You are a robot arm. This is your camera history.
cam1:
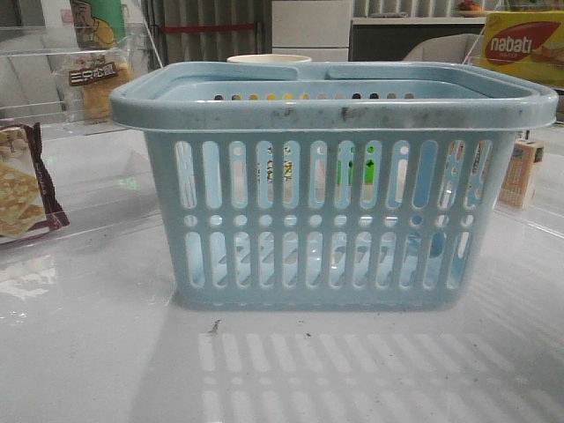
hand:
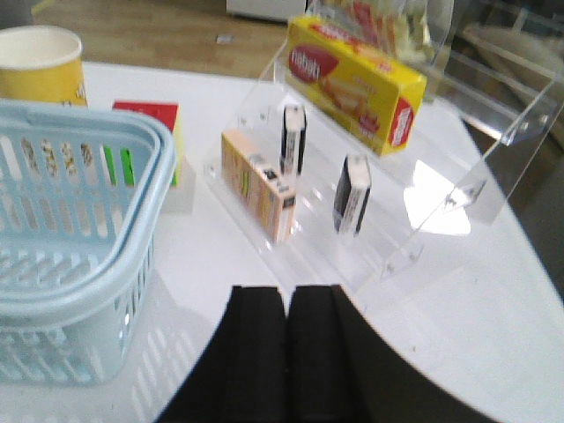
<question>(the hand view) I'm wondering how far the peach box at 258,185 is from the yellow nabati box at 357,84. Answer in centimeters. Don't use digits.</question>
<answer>seventeen centimetres</answer>
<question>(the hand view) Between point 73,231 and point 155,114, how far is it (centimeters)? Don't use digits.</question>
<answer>nineteen centimetres</answer>
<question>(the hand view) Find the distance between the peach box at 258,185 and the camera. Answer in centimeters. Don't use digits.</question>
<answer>fifty-three centimetres</answer>
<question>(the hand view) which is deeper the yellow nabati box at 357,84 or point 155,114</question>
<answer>point 155,114</answer>
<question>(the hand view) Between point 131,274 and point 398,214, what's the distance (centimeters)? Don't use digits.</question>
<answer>forty-three centimetres</answer>
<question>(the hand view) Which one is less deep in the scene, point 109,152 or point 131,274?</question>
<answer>point 131,274</answer>
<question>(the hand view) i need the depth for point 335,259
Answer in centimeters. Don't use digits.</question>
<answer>fifty-five centimetres</answer>
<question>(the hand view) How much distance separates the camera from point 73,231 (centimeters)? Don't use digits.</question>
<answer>fifty centimetres</answer>
